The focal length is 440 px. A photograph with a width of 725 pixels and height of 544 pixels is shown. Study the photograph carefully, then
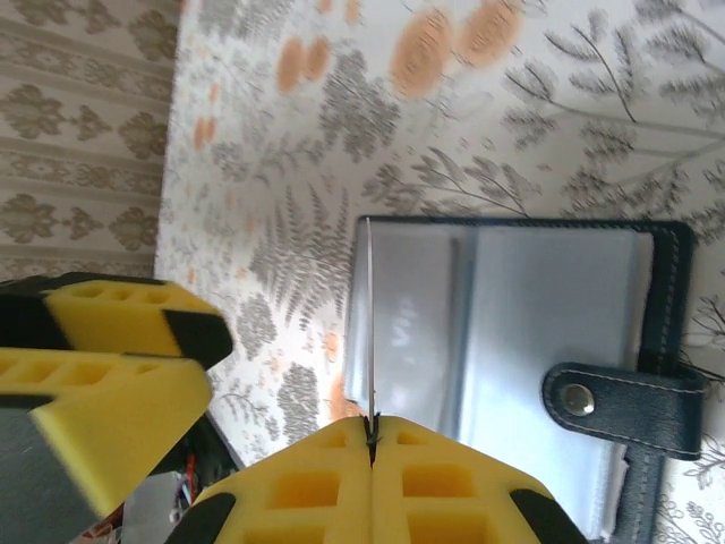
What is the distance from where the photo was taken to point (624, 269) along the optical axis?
130 mm

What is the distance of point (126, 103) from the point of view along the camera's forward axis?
0.628 metres

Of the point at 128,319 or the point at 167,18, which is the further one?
the point at 167,18

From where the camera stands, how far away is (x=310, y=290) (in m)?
0.293

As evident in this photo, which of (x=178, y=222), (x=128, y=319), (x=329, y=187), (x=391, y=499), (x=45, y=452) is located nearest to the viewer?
(x=391, y=499)

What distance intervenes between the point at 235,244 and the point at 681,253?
348 mm

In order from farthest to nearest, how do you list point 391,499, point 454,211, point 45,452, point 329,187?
point 329,187 → point 454,211 → point 45,452 → point 391,499

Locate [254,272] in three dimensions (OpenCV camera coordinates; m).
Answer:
(-0.092, 0.001, 0.366)

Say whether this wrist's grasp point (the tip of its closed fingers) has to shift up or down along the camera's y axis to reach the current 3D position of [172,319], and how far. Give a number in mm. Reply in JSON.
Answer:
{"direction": "up", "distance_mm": 19}

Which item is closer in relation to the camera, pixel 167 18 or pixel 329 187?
pixel 329 187

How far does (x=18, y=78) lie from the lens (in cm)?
55.4

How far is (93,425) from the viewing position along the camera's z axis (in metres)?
0.106

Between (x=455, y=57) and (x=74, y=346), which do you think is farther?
(x=455, y=57)

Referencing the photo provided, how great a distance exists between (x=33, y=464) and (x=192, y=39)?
56.7cm

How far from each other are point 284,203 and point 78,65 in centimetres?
47.4

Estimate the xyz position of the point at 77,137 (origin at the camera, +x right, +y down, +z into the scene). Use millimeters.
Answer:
(-398, -185, 604)

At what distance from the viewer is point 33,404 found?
10.2cm

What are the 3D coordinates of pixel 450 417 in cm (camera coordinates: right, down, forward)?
(3.5, 6.0, 18.2)

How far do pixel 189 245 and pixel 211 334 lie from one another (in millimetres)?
391

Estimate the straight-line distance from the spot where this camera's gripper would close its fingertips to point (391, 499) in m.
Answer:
0.033

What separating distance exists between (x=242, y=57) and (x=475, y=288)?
345mm

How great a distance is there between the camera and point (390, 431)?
83 mm

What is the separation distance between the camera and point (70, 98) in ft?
1.933

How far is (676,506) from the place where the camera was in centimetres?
12.6

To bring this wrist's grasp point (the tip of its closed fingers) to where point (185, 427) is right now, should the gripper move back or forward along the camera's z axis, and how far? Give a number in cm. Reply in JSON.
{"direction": "forward", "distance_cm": 3.2}

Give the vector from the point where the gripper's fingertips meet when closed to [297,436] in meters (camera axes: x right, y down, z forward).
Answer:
(-0.048, 0.076, 0.206)

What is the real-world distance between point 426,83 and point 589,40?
80 mm
